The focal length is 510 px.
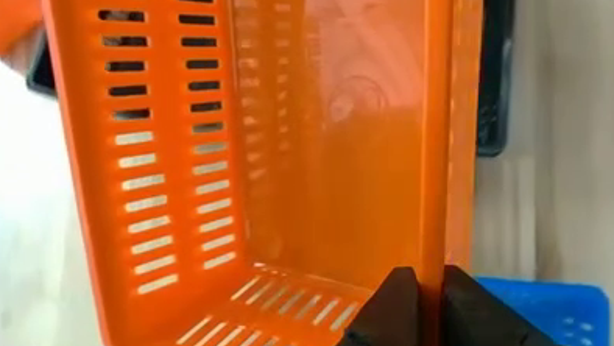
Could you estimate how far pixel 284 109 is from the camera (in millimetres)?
183

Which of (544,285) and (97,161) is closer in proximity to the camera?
(97,161)

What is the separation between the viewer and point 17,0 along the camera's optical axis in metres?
0.385

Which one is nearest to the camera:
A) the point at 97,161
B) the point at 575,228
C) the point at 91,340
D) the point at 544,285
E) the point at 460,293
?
the point at 460,293

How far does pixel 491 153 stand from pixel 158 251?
0.153 metres

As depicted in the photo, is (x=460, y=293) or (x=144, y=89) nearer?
(x=460, y=293)

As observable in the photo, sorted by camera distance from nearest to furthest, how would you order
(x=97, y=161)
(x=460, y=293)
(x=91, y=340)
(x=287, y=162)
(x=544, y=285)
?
(x=460, y=293)
(x=97, y=161)
(x=287, y=162)
(x=544, y=285)
(x=91, y=340)

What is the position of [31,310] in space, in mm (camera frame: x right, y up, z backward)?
(-186, -95, -369)

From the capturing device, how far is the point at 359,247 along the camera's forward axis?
17.3 cm

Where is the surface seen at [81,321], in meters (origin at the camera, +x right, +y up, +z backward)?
(-0.148, -0.100, -0.355)

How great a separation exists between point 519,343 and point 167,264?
0.133 meters

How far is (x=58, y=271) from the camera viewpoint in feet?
1.208

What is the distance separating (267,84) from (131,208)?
61 millimetres

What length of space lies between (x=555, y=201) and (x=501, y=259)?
0.152 ft

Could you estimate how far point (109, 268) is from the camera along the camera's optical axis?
16.3cm

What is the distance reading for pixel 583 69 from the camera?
0.284 m

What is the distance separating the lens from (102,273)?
0.530ft

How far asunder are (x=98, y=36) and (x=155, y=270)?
0.240ft

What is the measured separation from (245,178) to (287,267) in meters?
0.037

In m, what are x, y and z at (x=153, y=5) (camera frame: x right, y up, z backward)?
(-0.047, 0.052, -0.170)

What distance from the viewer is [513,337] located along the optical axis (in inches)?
2.69

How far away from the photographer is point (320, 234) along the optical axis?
0.182m

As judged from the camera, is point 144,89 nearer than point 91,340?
Yes
